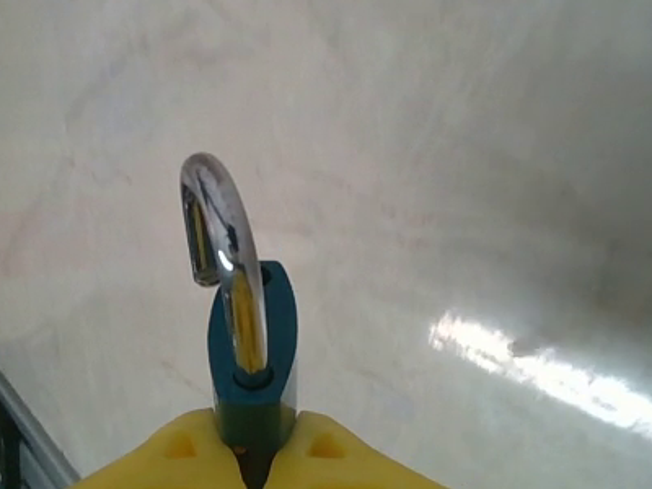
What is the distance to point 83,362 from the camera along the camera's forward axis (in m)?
0.280

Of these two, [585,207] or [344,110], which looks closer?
[585,207]

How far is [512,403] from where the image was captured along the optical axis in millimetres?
130

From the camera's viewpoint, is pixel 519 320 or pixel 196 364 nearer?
pixel 519 320

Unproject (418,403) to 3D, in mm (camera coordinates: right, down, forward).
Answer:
(20, 35, 146)

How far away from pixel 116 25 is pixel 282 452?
0.612 feet

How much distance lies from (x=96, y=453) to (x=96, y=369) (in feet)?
0.140

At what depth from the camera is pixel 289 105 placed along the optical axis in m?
0.162

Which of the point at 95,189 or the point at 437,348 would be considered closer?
the point at 437,348

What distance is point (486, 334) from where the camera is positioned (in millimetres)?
131

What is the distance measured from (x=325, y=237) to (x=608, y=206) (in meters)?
0.067

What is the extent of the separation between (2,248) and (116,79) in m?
0.175

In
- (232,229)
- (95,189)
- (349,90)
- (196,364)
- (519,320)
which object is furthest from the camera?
(95,189)

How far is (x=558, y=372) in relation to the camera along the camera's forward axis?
0.122 meters

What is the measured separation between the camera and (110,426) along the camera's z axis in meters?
0.270

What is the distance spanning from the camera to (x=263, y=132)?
0.171 m

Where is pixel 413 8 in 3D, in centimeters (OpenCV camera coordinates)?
(1.8, -4.8, 13.2)

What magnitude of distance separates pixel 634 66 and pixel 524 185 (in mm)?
27

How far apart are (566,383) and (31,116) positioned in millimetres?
263

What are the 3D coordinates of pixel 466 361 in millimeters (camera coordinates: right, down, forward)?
(28, 24, 136)

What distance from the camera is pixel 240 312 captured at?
0.078 meters

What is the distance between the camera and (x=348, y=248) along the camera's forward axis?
0.155m

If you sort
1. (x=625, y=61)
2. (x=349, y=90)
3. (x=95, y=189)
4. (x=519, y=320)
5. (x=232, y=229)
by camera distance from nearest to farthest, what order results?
(x=232, y=229) < (x=625, y=61) < (x=519, y=320) < (x=349, y=90) < (x=95, y=189)
